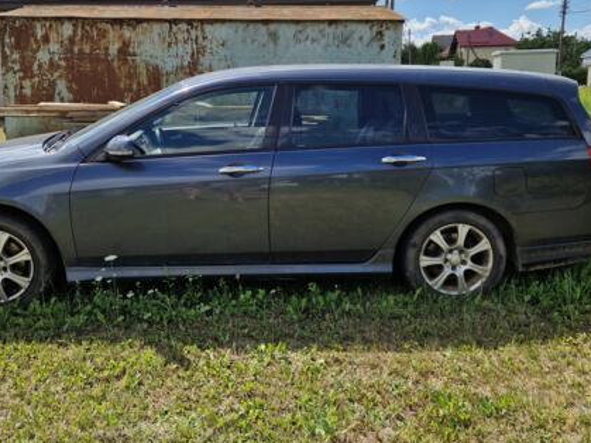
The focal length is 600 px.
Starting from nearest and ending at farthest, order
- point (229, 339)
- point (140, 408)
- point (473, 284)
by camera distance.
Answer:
1. point (140, 408)
2. point (229, 339)
3. point (473, 284)

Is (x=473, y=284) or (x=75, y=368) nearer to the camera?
(x=75, y=368)

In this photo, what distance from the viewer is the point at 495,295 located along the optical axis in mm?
4002

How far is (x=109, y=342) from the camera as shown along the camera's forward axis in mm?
3305

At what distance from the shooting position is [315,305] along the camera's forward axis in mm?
3816

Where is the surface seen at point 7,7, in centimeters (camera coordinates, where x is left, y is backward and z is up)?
(759, -1480, 563)

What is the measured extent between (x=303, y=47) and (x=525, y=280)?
478cm

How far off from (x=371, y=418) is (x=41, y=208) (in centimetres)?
223

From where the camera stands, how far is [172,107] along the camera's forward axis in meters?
3.67

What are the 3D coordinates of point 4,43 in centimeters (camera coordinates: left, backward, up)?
(390, -756, 239)

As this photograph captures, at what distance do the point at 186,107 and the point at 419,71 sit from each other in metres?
1.55

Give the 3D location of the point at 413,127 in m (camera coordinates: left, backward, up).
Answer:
(-0.75, -3.83, 0.60)

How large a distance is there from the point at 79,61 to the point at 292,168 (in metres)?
5.39

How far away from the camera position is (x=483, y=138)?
3.90 meters

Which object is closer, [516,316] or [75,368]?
[75,368]

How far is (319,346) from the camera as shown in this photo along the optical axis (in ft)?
11.1

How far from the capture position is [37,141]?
13.5 feet

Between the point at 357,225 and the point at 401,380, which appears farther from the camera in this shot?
the point at 357,225

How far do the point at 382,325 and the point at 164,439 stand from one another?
5.09 feet

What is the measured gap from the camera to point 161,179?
3.56 metres

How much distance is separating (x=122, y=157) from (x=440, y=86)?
82.0 inches

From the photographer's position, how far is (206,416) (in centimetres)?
271

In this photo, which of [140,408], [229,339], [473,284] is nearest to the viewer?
[140,408]
